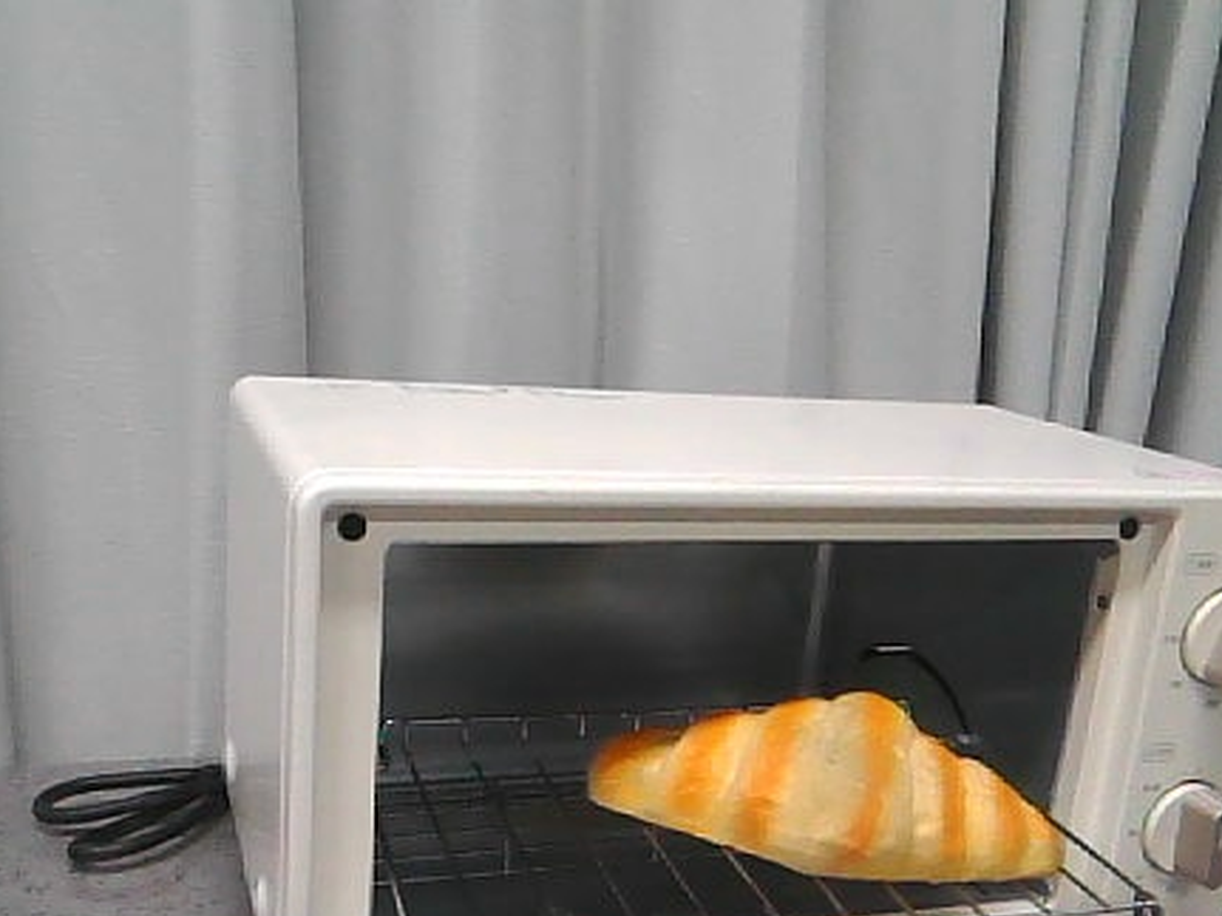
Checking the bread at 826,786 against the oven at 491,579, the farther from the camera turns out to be the oven.
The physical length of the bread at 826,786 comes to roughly 0.140m.
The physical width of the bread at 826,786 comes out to 0.058m.
